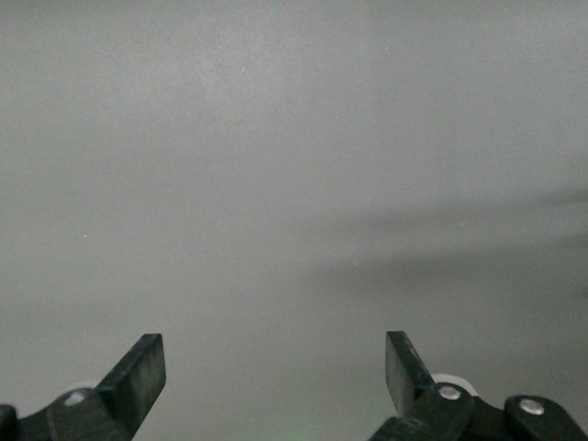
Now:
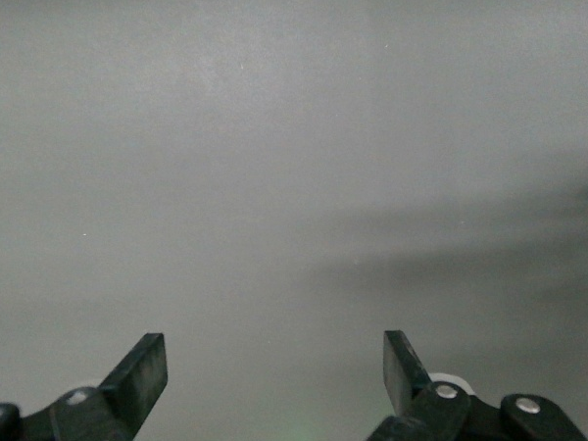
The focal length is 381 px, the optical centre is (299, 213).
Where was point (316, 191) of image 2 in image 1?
[316, 193]
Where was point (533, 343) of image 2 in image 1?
[533, 345]
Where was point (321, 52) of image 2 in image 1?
[322, 54]
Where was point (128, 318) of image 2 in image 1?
[129, 319]
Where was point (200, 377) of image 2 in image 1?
[200, 379]
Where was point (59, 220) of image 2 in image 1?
[60, 222]
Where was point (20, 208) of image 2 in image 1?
[21, 209]
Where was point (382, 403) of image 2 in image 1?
[384, 404]
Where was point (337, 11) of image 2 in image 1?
[338, 13]
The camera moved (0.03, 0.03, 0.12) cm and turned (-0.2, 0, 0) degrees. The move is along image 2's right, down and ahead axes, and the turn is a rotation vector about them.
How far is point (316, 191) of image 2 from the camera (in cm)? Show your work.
Match in image 1: (316, 193)
Lens distortion: small
Corrected for the turn = (316, 193) rotated by (0.2, 0, 0) degrees = (316, 192)
Shift in y = 192 - 191 = 1 px, too small to triangulate
Depth by eye: about 53.1 cm
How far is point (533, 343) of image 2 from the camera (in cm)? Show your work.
Match in image 1: (533, 345)
Lens distortion: small
Corrected for the turn = (533, 345) rotated by (0.2, 0, 0) degrees = (533, 344)
Shift in y = 344 - 343 = 1 px, too small to triangulate
Depth by eye: about 56.9 cm
